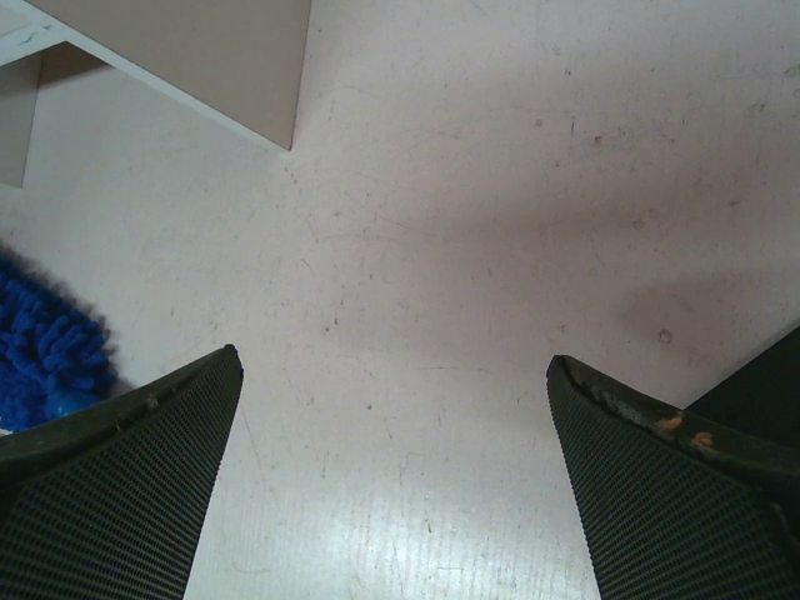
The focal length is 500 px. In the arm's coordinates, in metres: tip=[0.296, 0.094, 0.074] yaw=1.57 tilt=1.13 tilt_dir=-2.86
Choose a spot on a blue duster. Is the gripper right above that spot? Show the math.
Blue duster: pixel (56, 371)
Going straight down, the gripper lands at: (473, 372)
Error right in the image ≈ -0.266 m
Error up in the image ≈ 0.001 m
Image right, in the arm's axes = (cos(yaw), sin(yaw)) = (cos(1.57), sin(1.57)) = (0.001, 1.000)
Image up, in the arm's axes = (-sin(yaw), cos(yaw)) = (-1.000, 0.001)
Move = error right × image right + error up × image up = -0.266 × (0.001, 1.000) + 0.001 × (-1.000, 0.001) = (-0.001, -0.266) m
New position = tip + move = (0.296, 0.094) + (-0.001, -0.266) = (0.295, -0.172) m
Length of the move = √((-0.001)² + (-0.266)²) = 0.266 m
Lined up (within 0.02 m)? 0.266 ≥ 0.02, so no
